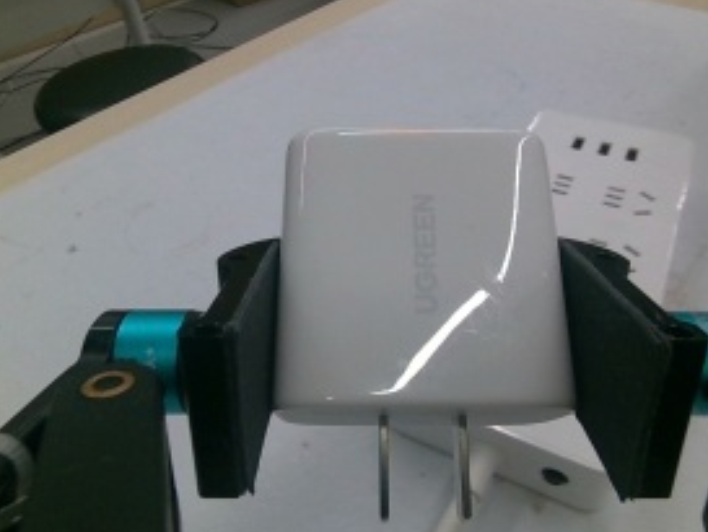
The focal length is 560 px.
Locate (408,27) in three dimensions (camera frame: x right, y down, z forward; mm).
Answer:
(50, -217, 514)

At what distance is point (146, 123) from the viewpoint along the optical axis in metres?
0.42

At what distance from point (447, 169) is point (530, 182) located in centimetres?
1.5

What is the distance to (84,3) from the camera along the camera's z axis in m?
1.69

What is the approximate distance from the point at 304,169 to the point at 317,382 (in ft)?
0.13

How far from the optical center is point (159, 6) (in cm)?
254.8

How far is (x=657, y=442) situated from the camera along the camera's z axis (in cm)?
7.2

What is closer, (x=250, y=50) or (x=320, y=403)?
(x=320, y=403)

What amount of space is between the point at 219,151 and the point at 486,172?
12.22 inches

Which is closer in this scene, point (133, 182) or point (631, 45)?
point (133, 182)

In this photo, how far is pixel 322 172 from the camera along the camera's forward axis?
102 millimetres

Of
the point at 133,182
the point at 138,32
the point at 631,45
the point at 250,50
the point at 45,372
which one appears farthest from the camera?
the point at 138,32

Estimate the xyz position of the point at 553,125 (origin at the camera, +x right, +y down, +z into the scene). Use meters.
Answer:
(0.115, -0.080, 0.322)

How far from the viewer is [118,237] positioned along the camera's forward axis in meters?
0.33

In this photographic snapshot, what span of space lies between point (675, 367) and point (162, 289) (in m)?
0.26

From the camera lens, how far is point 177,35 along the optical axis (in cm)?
230.1

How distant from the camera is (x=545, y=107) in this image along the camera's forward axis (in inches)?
15.53

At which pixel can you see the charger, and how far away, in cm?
(421, 276), 9.5 cm
